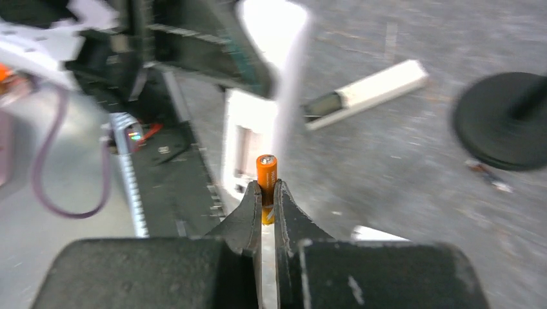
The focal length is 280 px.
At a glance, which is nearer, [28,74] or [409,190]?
[409,190]

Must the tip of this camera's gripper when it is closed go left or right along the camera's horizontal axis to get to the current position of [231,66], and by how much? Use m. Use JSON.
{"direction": "left", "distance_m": 0.022}

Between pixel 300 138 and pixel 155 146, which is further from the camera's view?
pixel 155 146

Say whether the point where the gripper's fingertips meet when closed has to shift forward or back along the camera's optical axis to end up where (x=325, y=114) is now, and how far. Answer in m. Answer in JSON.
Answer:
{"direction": "forward", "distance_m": 0.201}

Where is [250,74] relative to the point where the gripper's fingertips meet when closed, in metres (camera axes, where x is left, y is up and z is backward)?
(0.010, 0.062, -0.004)

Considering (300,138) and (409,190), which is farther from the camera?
(300,138)

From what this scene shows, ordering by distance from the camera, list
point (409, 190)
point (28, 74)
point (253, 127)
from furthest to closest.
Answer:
point (28, 74)
point (409, 190)
point (253, 127)

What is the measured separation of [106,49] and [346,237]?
36.9 centimetres

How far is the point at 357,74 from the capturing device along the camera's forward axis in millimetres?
385

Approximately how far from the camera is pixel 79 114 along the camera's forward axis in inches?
20.73

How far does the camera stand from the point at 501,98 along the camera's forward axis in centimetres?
30.2

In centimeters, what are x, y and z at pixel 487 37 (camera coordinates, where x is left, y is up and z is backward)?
(-27.3, 15.0, -35.0)

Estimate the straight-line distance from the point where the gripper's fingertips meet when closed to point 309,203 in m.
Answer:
0.20

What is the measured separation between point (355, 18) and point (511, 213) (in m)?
0.32

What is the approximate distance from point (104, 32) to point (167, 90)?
0.14 m

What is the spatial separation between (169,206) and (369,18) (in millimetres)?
402

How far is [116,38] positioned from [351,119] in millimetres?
282

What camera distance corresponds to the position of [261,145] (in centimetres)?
18.5

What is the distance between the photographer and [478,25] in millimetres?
358

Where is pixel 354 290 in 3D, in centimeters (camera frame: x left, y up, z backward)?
(-0.9, -1.5, -3.0)

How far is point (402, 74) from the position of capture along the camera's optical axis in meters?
0.34

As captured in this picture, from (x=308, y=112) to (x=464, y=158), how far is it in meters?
0.18

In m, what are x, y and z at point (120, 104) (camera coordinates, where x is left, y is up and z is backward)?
(0.202, 0.068, -0.371)

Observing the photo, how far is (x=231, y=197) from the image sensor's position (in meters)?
0.37

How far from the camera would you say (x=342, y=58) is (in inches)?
15.82

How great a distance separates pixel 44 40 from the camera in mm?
322

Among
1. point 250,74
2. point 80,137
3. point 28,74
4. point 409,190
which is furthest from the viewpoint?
point 28,74
